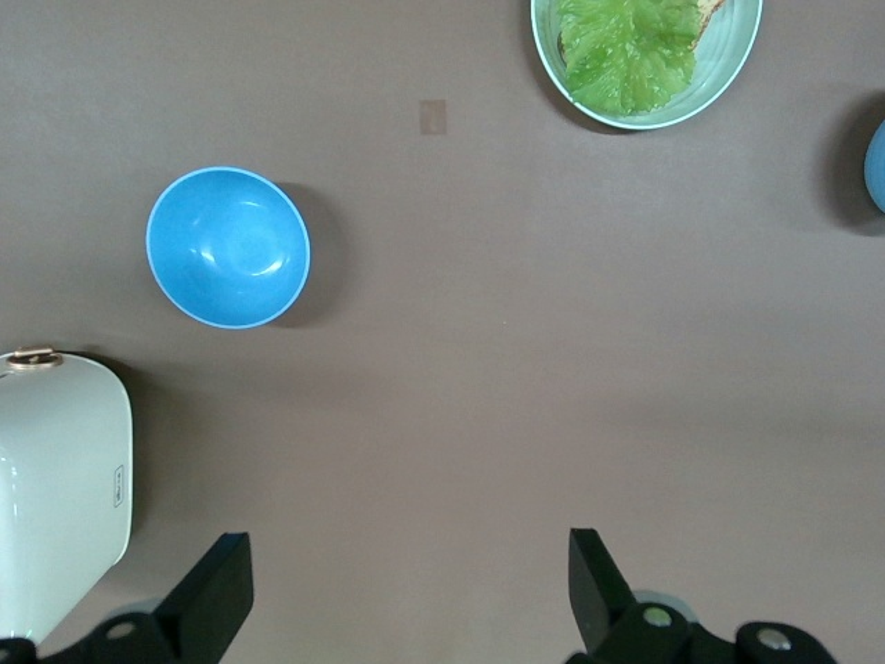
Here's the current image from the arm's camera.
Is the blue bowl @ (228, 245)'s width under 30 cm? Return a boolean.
true

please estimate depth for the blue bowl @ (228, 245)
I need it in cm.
49.4

